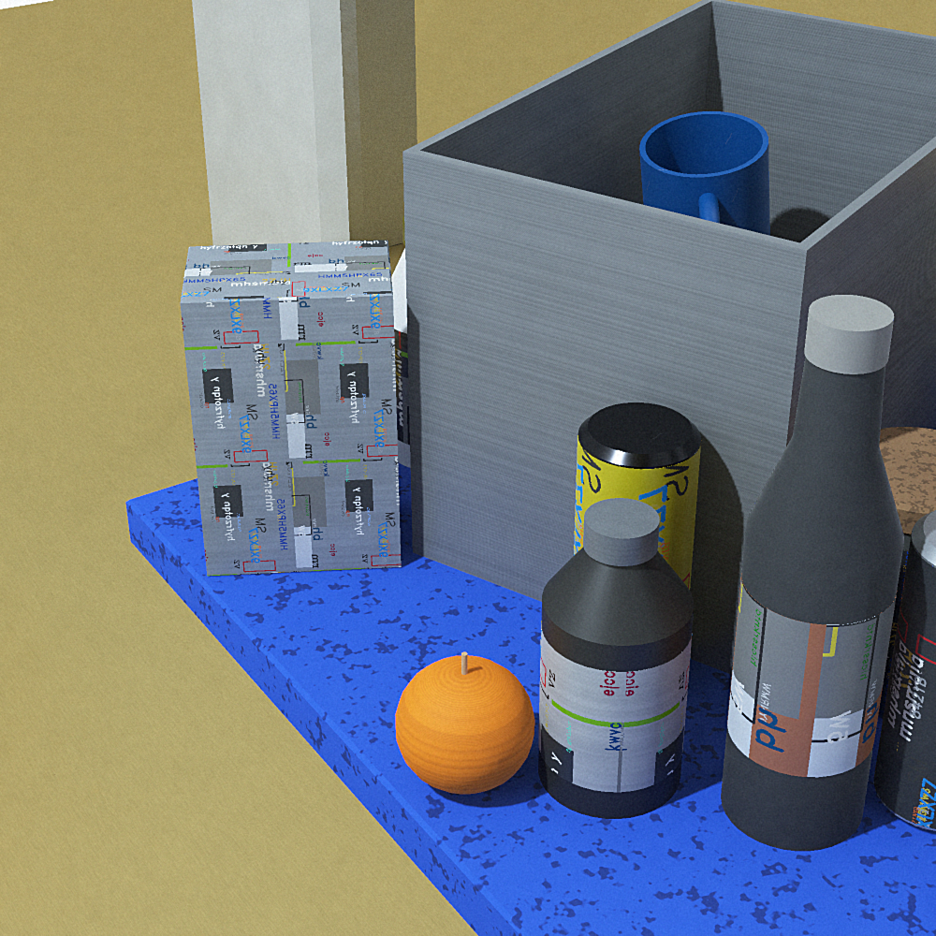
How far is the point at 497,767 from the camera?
2.351ft

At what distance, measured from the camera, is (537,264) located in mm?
772

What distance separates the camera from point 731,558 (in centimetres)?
78.2

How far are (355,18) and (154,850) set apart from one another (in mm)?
1805

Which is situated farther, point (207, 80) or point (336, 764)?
point (207, 80)

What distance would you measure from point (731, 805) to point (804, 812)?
3.4 centimetres

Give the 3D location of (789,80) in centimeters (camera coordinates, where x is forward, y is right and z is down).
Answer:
(98.8, 18.4, -22.2)

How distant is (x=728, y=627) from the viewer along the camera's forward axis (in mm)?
801

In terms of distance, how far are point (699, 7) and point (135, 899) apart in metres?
1.35

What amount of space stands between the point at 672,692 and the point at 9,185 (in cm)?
342.0

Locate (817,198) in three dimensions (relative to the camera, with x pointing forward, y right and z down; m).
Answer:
(1.010, 0.205, -0.157)

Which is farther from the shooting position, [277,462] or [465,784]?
[277,462]

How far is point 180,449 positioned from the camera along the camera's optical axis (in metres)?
2.86

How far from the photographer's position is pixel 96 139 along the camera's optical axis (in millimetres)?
4107

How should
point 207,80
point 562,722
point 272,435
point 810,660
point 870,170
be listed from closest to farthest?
1. point 810,660
2. point 562,722
3. point 272,435
4. point 870,170
5. point 207,80

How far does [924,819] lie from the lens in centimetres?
71.4

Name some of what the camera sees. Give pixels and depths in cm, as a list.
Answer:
- bottle [614,668]: 68.7 cm

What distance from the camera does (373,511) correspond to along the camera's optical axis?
0.87 m
